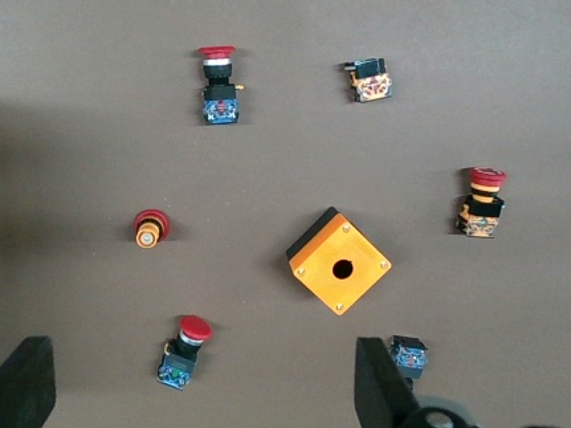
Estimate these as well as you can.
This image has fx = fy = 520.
The camera sees the spot at (129, 322) at a depth of 587 mm.
The straight-line distance between the spot at (82, 418) and the spot at (129, 322) is 136 mm.
The distance from the camera to the spot at (145, 300) is 582 mm.
The spot at (29, 149) and the spot at (82, 418) differ in depth, and the closer of them is the spot at (29, 149).
